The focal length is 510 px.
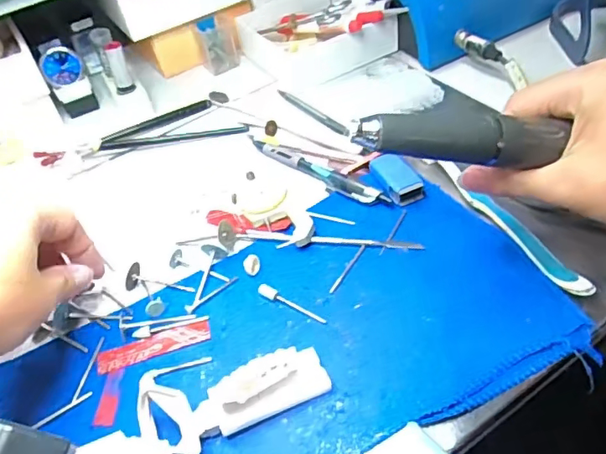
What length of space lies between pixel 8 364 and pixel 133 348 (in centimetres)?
8.0

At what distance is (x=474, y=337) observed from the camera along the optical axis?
0.961 ft

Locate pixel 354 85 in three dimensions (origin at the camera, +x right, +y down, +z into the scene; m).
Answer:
(0.049, -0.137, 0.495)

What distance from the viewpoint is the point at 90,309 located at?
343 millimetres

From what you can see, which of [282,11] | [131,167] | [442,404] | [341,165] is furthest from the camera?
[282,11]

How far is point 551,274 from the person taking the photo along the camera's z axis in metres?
0.314

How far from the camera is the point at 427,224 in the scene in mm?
353

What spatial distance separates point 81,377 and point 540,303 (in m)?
0.276

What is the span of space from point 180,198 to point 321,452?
0.764 feet

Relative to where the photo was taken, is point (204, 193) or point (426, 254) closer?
point (426, 254)

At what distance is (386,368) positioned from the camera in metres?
0.289

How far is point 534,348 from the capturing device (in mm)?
284

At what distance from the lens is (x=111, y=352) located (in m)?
0.317

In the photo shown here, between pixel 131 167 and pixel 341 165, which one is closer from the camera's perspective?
pixel 341 165

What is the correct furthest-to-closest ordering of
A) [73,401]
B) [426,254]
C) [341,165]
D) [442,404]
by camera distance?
1. [341,165]
2. [426,254]
3. [73,401]
4. [442,404]

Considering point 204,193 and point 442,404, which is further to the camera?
point 204,193

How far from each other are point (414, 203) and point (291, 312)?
12.1 cm

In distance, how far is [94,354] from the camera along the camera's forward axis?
0.318 m

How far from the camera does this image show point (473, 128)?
10.22 inches

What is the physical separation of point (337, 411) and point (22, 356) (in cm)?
20.2

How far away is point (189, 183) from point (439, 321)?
0.234 meters

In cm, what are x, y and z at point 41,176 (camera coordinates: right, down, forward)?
(-23.1, -4.5, 45.2)

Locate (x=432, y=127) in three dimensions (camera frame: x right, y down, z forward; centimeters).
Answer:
(6.6, -5.1, 26.1)
